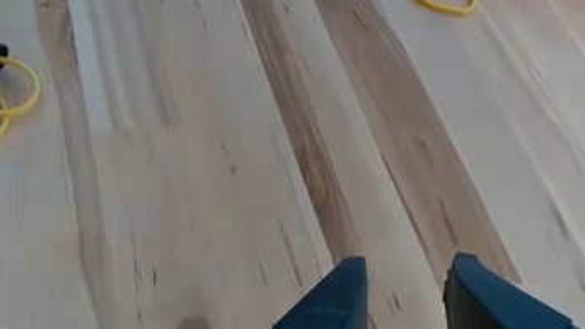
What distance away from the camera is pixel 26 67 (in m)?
0.267

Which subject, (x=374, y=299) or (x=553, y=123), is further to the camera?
(x=553, y=123)

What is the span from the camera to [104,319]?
214 mm

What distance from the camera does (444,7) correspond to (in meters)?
0.350

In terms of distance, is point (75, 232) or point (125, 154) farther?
point (125, 154)

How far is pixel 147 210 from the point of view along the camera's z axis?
0.241 meters

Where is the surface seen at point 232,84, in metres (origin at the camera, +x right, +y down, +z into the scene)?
(-0.029, -0.040, 0.287)

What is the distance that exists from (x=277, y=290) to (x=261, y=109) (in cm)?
9.5

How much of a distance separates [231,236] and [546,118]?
7.96 inches

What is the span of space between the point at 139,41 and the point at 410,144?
0.148 metres

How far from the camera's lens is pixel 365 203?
10.32 inches

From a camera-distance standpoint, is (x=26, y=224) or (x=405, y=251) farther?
(x=405, y=251)

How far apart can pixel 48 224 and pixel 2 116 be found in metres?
0.057

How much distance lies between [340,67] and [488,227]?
119mm

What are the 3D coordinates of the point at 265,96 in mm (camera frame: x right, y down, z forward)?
(-13, -35, 287)

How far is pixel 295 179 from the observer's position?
26.3 centimetres

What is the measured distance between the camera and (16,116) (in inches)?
10.07

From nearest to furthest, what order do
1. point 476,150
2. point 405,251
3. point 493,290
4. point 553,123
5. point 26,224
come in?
1. point 493,290
2. point 26,224
3. point 405,251
4. point 476,150
5. point 553,123

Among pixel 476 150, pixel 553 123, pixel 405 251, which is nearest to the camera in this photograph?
pixel 405 251

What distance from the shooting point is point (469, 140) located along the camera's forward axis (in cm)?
29.6

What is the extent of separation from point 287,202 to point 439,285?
0.079m

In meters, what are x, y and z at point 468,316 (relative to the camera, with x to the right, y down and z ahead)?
(0.028, 0.024, 0.083)

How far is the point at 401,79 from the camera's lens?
31.2cm
